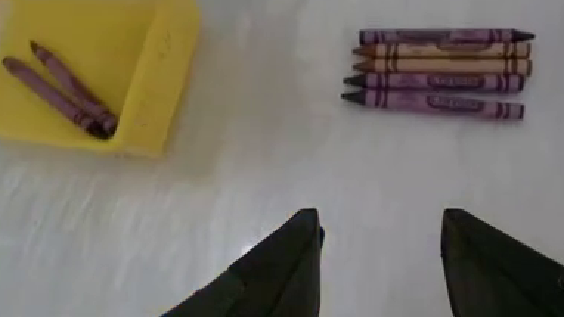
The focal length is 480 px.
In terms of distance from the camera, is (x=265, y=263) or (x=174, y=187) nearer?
(x=265, y=263)

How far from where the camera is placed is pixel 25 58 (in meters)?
0.31

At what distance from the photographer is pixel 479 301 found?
0.08m

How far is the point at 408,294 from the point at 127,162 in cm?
16.7

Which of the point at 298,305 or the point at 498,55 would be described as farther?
the point at 498,55

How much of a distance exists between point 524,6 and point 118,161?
0.24 metres

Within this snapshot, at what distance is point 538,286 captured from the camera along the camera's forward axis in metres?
0.07

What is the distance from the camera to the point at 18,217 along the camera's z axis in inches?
11.16

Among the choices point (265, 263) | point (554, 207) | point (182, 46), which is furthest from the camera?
point (182, 46)

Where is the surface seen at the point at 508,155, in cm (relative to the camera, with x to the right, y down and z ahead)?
(11.3, -0.1, 22.6)

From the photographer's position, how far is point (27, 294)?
268mm

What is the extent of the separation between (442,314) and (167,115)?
17.2cm

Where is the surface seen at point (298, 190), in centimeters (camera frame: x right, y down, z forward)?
(0.9, 1.7, 24.7)

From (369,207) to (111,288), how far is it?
0.14 m

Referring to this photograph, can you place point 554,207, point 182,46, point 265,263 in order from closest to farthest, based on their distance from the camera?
1. point 265,263
2. point 554,207
3. point 182,46

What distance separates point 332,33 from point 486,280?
215 millimetres

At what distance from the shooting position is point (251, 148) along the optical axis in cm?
26.1

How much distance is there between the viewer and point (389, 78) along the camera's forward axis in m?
0.24

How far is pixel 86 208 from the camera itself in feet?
0.90

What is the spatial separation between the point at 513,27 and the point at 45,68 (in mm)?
276

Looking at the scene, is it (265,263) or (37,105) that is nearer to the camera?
(265,263)

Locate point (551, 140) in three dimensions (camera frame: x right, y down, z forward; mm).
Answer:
(134, -9, 223)

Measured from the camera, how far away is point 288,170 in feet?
0.83
